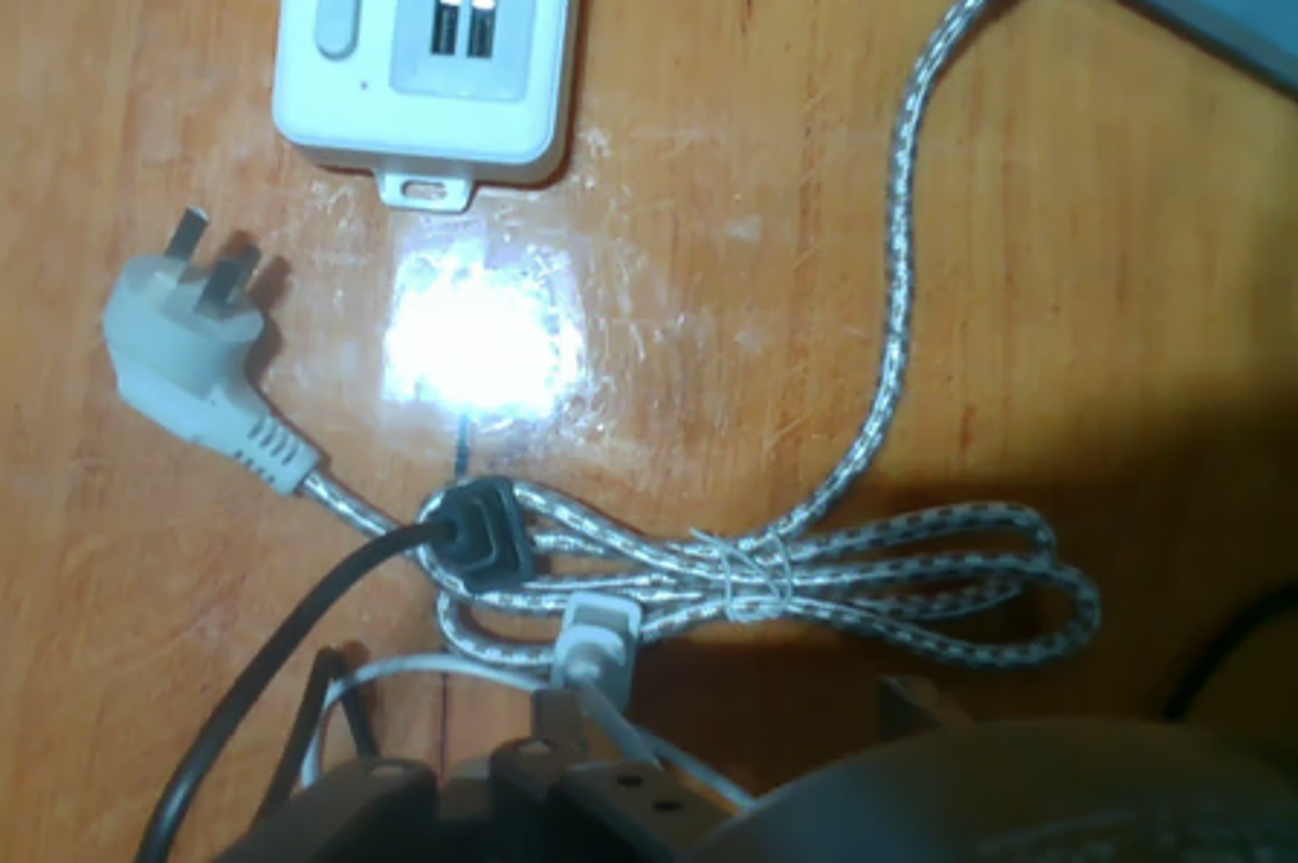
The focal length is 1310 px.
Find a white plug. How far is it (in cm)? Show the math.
Location: (183, 322)
Edge pixels: (119, 388), (252, 347)
Apparent size = sqrt((252 - 119)^2 + (388 - 347)^2) = 139 px
True size: about 3.4 cm
Distance from the camera = focal length * true size / apparent size = 1310 * 3.4 / 139 = 32.0 cm
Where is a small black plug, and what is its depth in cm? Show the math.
Location: (485, 554)
Edge pixels: (461, 485), (497, 589)
Apparent size = sqrt((497 - 461)^2 + (589 - 485)^2) = 110 px
True size: about 2.7 cm
Distance from the camera = focal length * true size / apparent size = 1310 * 2.7 / 110 = 32.2 cm
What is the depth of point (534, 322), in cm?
34.3
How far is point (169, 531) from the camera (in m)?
0.35
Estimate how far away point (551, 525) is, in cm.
33.4
